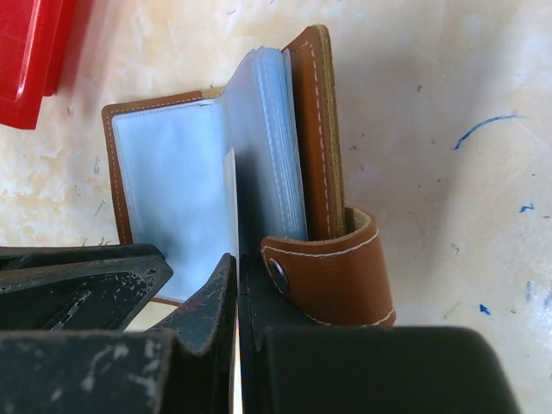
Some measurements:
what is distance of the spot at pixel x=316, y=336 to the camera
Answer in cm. 3.4 cm
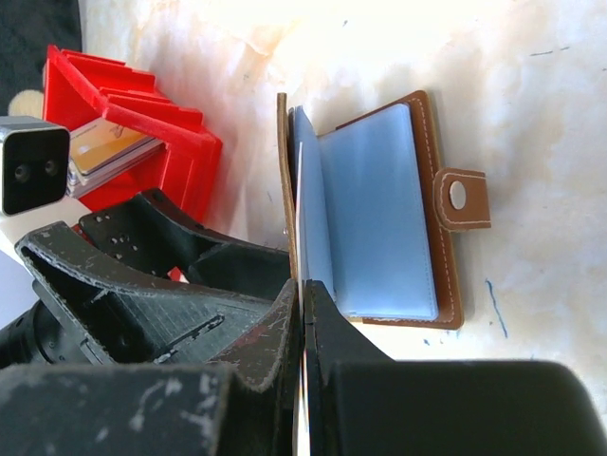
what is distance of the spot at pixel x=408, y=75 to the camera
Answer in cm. 18.9 cm
